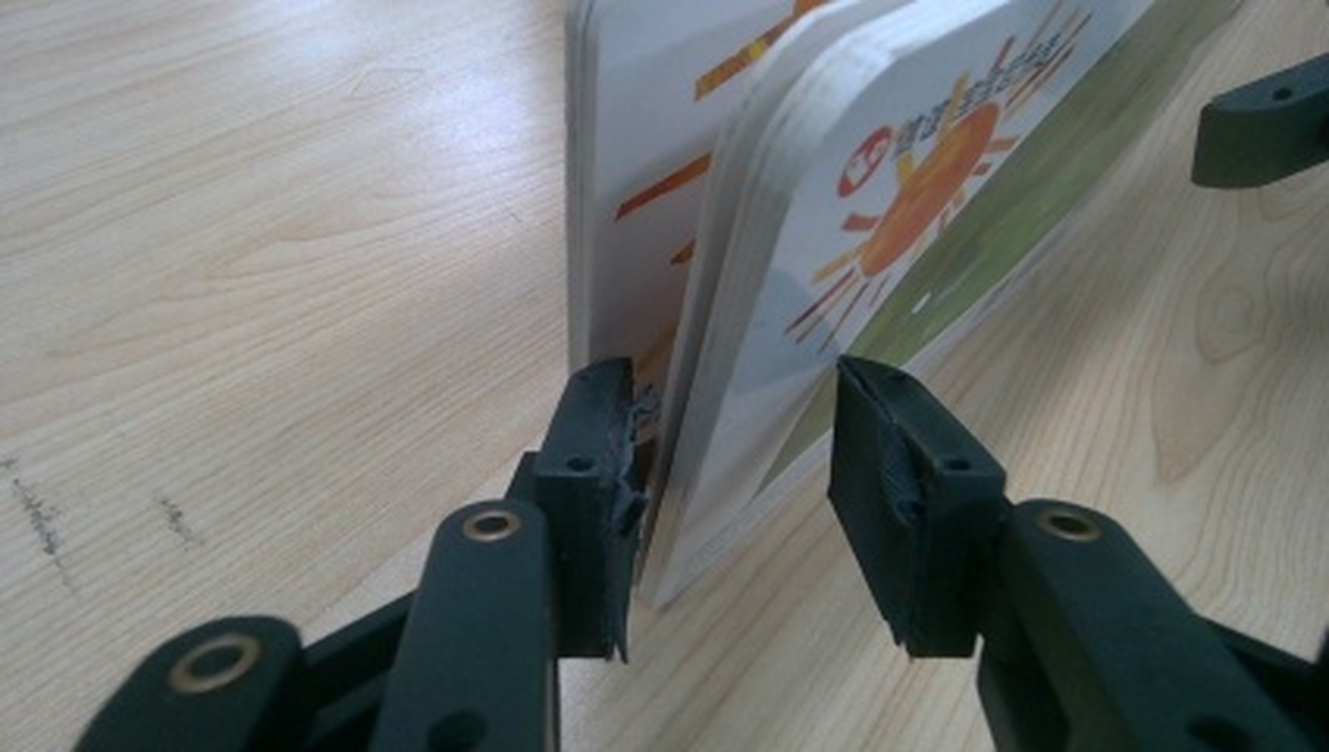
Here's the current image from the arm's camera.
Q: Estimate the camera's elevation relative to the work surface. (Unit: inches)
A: 6.0
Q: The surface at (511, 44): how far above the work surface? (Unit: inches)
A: 0.0
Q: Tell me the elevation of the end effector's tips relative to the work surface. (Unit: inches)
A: 2.3
